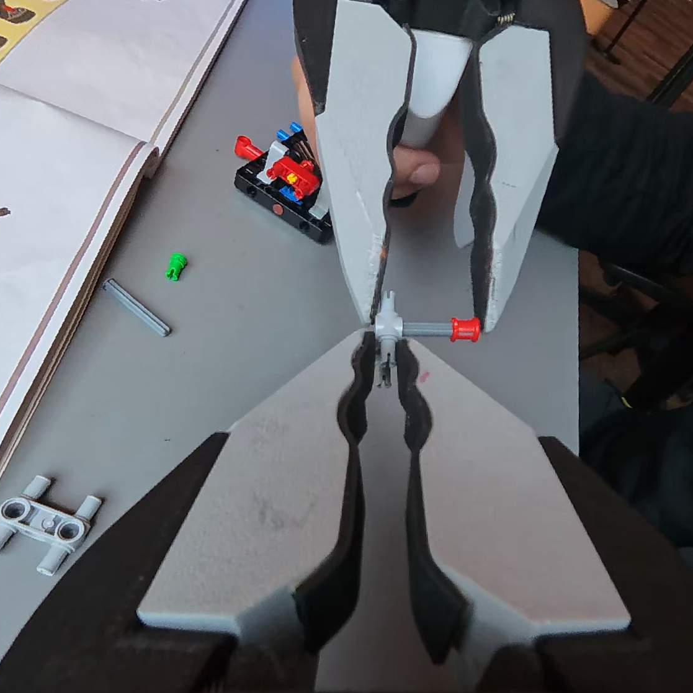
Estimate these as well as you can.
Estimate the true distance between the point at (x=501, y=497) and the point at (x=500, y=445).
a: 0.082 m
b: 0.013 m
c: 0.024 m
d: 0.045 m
b
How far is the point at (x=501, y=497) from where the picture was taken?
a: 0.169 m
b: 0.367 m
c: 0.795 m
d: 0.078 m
d
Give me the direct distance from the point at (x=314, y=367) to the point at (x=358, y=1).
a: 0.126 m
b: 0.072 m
a
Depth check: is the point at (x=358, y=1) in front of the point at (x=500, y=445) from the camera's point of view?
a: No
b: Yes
a
